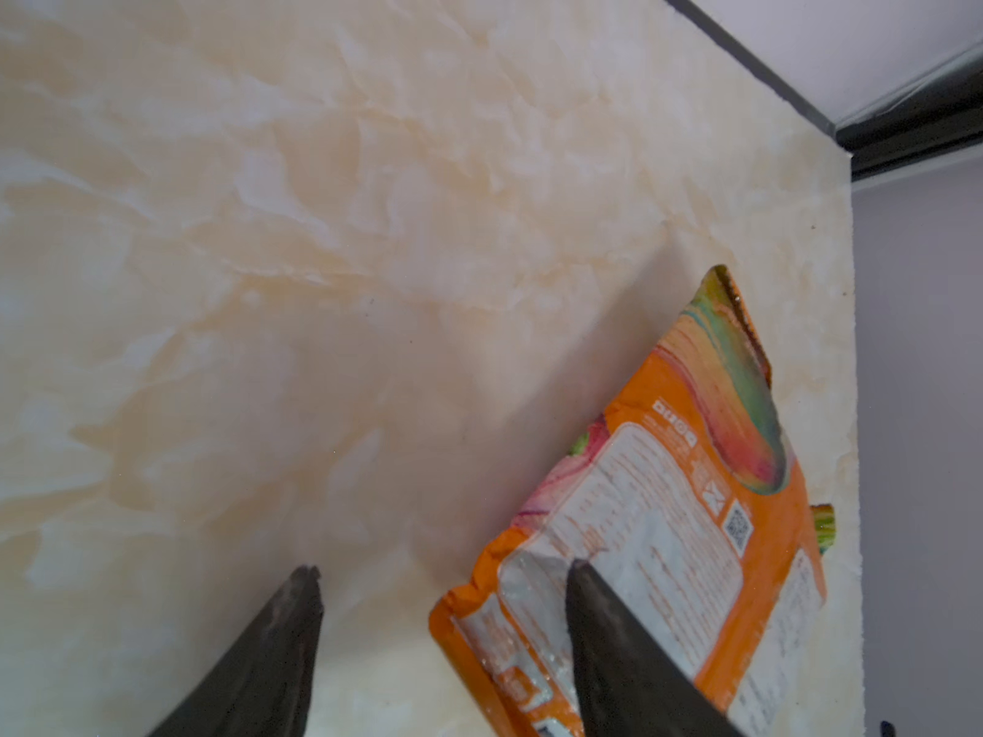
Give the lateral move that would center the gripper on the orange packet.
6.5 cm to the right.
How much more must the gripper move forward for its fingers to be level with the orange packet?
Around 2.5 cm.
